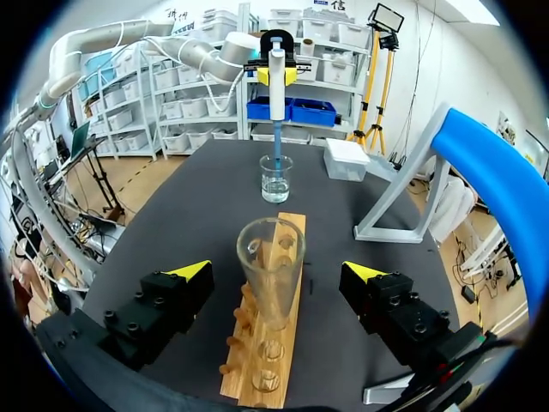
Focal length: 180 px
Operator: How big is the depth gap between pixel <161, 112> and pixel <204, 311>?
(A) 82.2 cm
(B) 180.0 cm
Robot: (B)
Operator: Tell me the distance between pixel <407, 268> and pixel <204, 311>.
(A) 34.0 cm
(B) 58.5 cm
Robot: (A)
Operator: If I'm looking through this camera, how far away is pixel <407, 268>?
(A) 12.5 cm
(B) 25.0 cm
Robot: (B)
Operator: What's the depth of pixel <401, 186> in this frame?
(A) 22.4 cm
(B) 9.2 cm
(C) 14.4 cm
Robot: (A)
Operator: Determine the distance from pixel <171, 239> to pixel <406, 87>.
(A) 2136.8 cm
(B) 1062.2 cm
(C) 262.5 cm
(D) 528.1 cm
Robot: (C)
